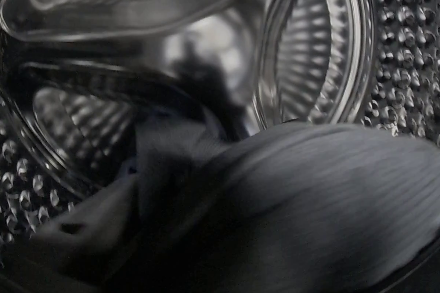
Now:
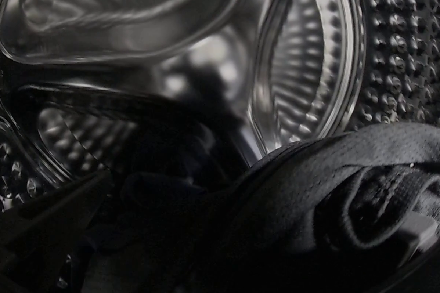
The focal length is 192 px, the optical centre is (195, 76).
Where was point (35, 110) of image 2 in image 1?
[33, 90]
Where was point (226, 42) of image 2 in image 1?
[232, 28]
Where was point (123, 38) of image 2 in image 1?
[127, 15]
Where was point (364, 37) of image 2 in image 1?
[371, 31]
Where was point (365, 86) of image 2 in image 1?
[373, 81]
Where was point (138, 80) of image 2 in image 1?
[139, 57]
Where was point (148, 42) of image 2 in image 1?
[152, 21]
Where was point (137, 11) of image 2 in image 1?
out of view
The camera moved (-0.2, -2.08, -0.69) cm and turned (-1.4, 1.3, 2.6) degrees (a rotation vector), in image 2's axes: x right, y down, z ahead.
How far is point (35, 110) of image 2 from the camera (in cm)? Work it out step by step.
Same point in image 1: (33, 90)
Lens distortion: too large to triangulate
Depth ~ 18.8 cm
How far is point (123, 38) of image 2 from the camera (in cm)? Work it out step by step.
Same point in image 1: (127, 15)
Lens distortion: small
Corrected for the turn = (127, 15) rotated by (1.4, -1.3, -2.6) degrees = (119, 13)
Parallax in y = 13 - 38 = -25 px
Pixels from centre = 13 - 76 = -63 px
Depth = (focal length * move down - pixels from centre * move ahead) / parallax = (192 * (-2.08) - (-63) * (-0.69)) / (-25) = (-399.36 - 43.47) / (-25) = -442.83 / (-25) = 17.7 cm
